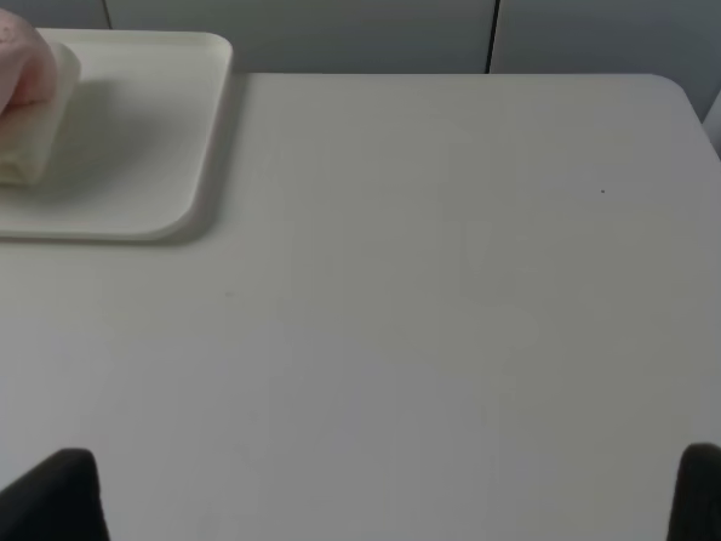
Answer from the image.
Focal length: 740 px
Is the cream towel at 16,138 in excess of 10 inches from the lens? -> yes
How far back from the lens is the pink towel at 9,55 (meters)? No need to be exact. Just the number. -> 0.49
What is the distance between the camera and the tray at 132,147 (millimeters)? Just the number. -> 558
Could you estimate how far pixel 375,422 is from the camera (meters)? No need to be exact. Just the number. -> 0.42
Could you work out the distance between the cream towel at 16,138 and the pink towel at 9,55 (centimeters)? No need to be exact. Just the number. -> 6
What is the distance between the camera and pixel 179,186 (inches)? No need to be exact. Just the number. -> 21
